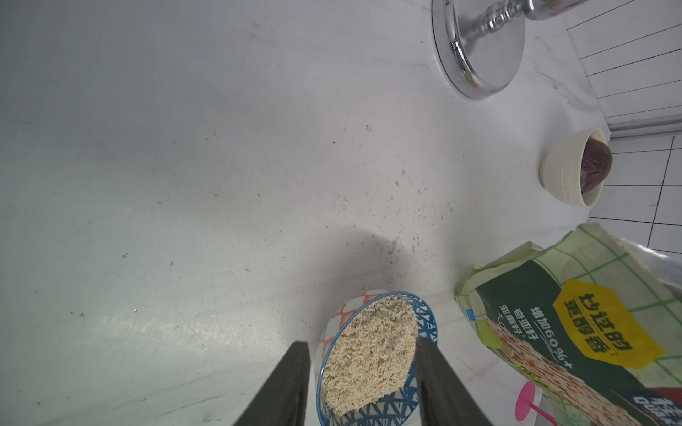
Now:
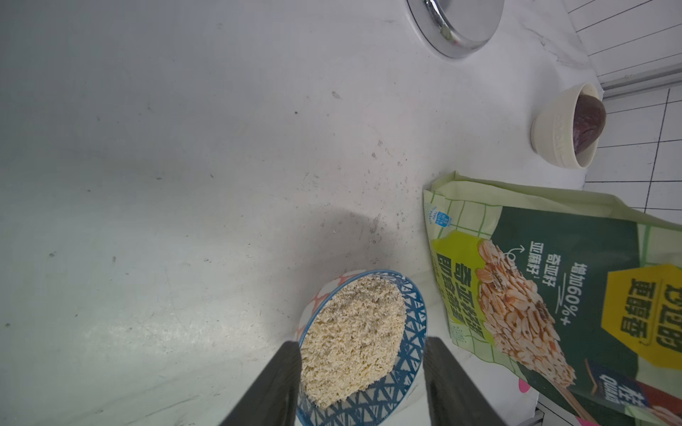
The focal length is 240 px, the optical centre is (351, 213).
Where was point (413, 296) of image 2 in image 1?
[427, 318]
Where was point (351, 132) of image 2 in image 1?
[379, 162]
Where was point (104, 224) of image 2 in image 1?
[168, 232]
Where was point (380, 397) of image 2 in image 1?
[390, 411]
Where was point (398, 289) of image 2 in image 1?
[413, 310]
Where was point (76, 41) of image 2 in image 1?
[167, 77]
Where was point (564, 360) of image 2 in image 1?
moved
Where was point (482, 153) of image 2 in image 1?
[494, 186]
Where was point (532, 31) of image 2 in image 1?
[546, 76]
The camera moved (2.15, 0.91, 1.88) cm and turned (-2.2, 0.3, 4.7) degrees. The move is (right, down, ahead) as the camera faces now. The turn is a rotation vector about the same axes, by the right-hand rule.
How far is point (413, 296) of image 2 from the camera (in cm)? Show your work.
In image 1: (427, 318)
Lens distortion: small, but non-square pixels can throw off triangulation
Estimated depth ~ 20.0 cm
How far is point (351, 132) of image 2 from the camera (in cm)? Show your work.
In image 1: (379, 162)
Lens distortion: small
Without the rotation = (379, 162) rotated by (2.2, -0.3, -4.7) degrees = (373, 150)
Shift in x = 373 - 351 = 22 px
Pixels from centre = 373 - 351 = 22 px
Depth = (focal length * move right - pixels from centre * move ahead) / shift = (240 * 2.15 - 22 * 1.88) / 22 = (516 - 41.36) / 22 = 474.64 / 22 = 21.6 cm
